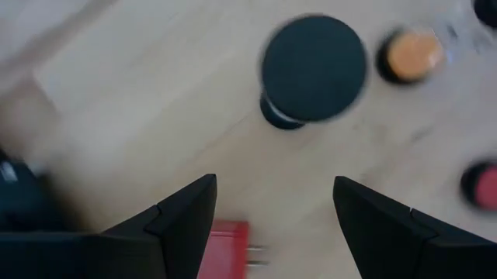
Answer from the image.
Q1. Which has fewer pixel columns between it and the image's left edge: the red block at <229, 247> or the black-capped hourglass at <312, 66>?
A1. The red block.

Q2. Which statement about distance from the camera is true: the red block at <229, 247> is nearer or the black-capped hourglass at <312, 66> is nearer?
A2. The black-capped hourglass is nearer.

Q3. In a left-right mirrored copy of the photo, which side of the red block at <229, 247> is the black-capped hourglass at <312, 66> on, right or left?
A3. Left.

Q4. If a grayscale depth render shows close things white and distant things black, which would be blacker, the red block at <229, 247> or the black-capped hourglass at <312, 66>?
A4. The red block.

